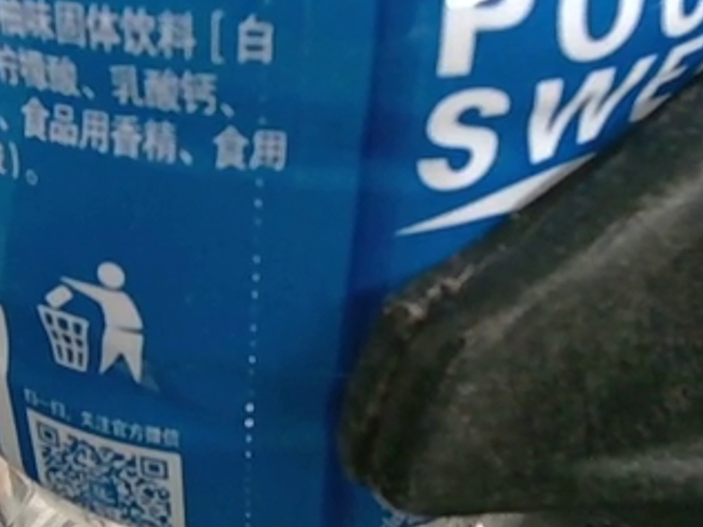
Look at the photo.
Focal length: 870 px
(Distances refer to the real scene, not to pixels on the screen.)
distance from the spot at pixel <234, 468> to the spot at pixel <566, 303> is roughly 1.1 in
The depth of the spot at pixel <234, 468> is 2.6 in.
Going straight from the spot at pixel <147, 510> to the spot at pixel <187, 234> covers 1.1 in.
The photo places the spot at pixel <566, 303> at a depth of 2.0 in.
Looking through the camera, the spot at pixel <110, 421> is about 2.7 in away.
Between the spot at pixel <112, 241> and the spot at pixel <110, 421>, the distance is 0.7 in.
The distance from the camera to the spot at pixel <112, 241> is 2.3 in.
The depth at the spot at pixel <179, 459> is 2.7 in.
